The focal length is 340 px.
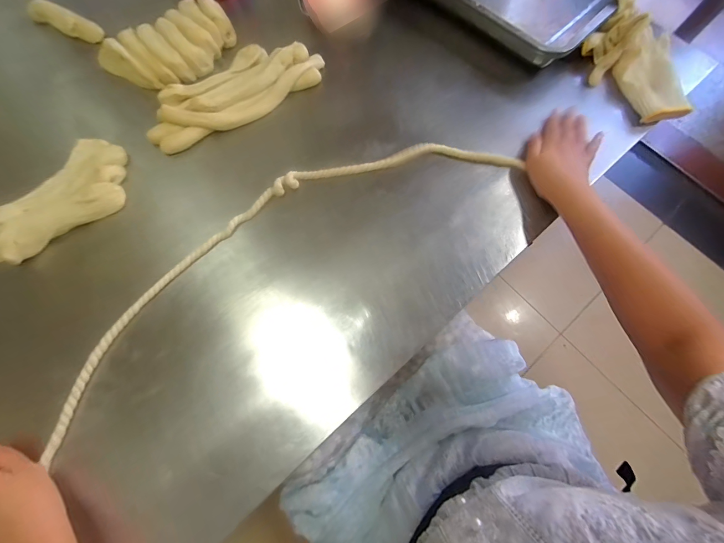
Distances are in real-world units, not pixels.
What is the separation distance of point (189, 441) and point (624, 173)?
1.684 metres

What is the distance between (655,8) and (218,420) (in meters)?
2.783

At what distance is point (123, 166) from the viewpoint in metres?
0.478

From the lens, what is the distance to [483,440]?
0.447 m

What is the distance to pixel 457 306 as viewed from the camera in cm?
42.8

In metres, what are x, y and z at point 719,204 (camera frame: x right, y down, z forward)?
(1.299, -0.244, 1.226)

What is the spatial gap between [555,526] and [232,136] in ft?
1.882

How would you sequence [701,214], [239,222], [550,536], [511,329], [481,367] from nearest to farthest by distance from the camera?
[550,536], [239,222], [481,367], [511,329], [701,214]

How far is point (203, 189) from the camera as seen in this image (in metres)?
0.474

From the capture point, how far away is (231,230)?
0.435 meters

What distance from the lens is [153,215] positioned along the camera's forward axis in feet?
1.495

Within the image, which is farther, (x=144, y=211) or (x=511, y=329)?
(x=511, y=329)

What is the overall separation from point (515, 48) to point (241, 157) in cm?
46.3

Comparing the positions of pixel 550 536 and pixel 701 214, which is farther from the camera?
pixel 701 214

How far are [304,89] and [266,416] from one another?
473mm

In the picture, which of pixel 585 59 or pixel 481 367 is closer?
pixel 481 367

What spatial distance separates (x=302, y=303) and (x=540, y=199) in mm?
354

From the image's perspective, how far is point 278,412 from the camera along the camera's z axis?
382mm

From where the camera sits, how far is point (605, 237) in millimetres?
415

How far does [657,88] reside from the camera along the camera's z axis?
535mm

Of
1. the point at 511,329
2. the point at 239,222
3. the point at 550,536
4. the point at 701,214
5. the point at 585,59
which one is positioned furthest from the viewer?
the point at 701,214

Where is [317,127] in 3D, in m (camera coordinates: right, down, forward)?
(-0.068, -0.221, 0.518)

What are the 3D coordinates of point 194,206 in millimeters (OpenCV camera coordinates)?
(-231, -89, 464)
